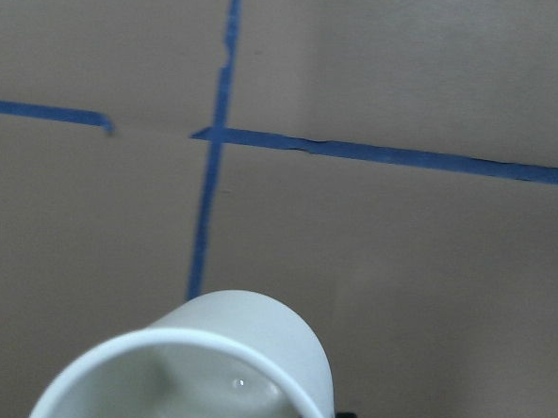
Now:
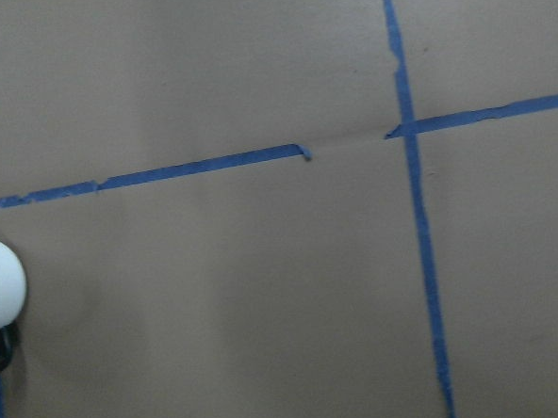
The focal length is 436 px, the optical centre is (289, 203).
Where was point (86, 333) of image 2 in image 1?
out of view
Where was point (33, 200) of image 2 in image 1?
out of view
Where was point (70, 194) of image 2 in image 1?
out of view
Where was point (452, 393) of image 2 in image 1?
out of view
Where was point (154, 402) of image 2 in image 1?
out of view
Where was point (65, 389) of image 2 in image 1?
out of view
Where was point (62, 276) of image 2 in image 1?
out of view
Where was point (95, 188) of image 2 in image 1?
out of view
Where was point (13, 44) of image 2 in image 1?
out of view
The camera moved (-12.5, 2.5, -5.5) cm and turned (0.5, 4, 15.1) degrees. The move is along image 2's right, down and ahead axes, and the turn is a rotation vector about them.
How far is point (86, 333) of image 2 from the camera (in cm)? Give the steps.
Match in image 1: out of view, so can't triangulate
Depth ≈ 37.5 cm
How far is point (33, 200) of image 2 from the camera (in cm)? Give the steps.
Match in image 1: out of view, so can't triangulate
Depth ≈ 38.3 cm
